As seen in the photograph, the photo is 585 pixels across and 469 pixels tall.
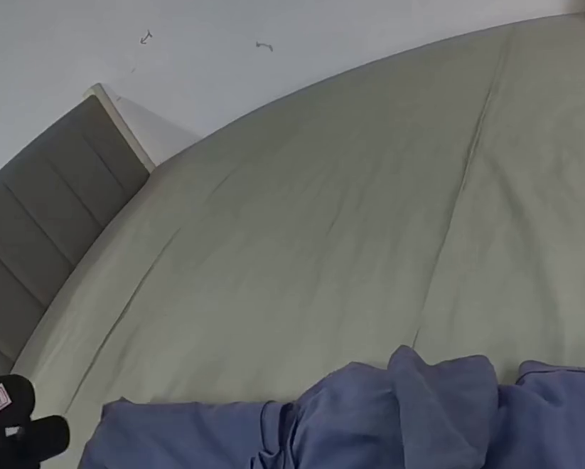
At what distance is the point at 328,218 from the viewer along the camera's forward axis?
1.471ft

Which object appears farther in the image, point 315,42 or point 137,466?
point 315,42

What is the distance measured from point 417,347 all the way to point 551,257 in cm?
11.9

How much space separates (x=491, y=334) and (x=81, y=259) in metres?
1.16

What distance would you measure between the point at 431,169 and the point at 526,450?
0.34 metres

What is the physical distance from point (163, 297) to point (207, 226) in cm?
14.3

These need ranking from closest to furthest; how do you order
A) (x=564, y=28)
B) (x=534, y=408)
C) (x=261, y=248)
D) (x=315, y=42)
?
(x=534, y=408) < (x=261, y=248) < (x=564, y=28) < (x=315, y=42)

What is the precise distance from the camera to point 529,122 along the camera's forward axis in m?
0.41

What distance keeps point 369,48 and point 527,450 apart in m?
1.11

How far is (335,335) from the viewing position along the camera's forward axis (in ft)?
0.99

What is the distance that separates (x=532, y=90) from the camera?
478 mm

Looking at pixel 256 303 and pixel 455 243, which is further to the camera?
pixel 256 303

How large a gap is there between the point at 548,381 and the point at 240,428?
0.20 m

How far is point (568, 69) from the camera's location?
0.49 meters

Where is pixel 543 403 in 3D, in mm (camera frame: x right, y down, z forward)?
(107, 73, 140)

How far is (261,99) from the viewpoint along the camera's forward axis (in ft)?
4.05

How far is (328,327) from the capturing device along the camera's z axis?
1.030ft

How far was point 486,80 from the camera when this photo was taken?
57.7 centimetres

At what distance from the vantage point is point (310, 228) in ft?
1.49

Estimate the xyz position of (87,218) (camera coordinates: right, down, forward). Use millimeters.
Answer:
(-624, -71, 1162)

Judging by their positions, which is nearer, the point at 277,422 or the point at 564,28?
the point at 277,422

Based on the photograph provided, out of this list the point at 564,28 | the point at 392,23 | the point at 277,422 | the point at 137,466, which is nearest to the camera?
the point at 277,422

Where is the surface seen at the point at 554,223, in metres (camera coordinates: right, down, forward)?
(0.201, -0.015, 0.269)
